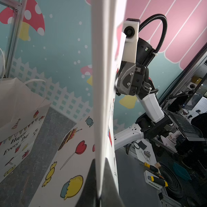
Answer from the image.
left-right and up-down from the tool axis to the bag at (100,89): 0 centimetres to the right, 6 centimetres up
